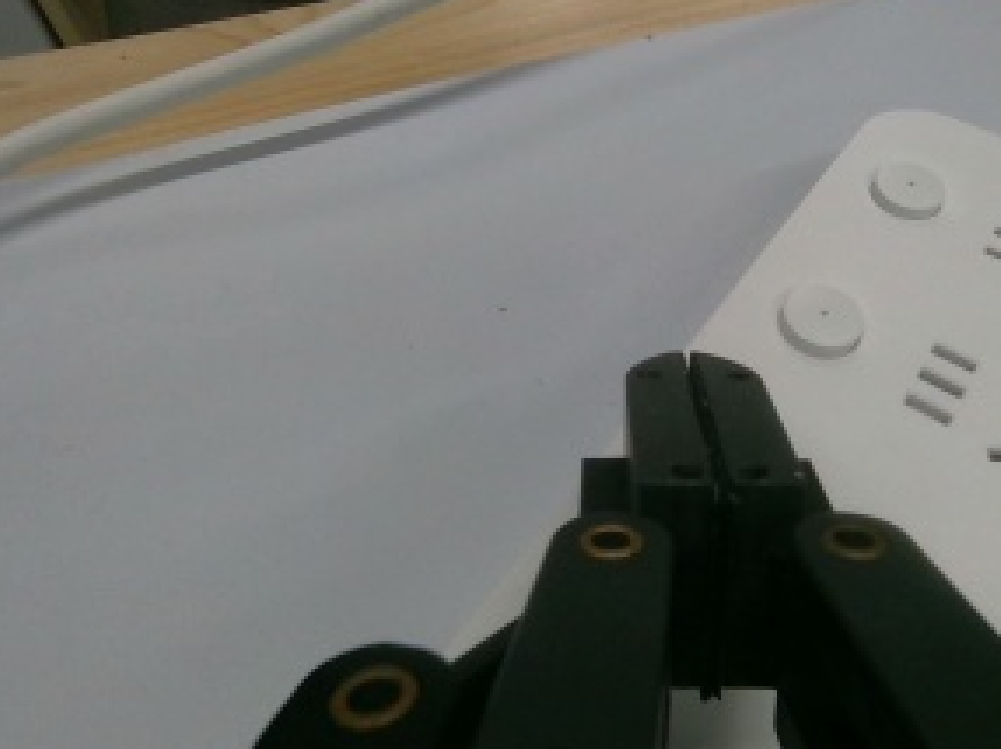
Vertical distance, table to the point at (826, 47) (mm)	0
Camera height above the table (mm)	132
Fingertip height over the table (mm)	36
